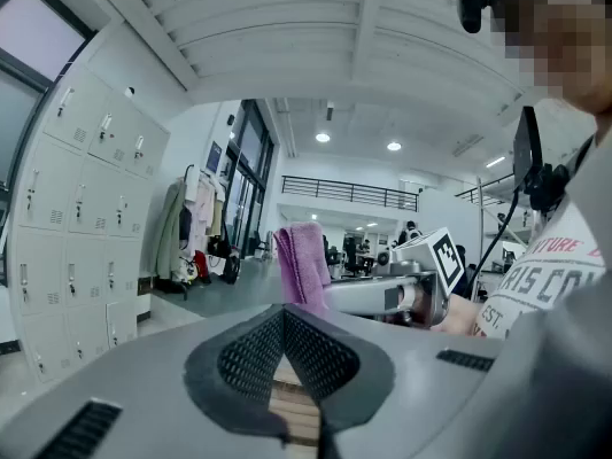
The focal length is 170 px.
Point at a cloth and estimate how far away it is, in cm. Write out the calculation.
Pixel: (302, 263)
Opposite edges: (281, 270), (325, 262)
Size in the image = √((325 − 281)² + (270 − 262)²) = 45 px
True size ≈ 4.2 cm
Depth = focal length × true size ÷ size in the image = 170 × 4.2 ÷ 45 = 15.9 cm
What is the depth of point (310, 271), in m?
0.147
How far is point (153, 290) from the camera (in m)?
1.655
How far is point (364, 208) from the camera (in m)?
5.942
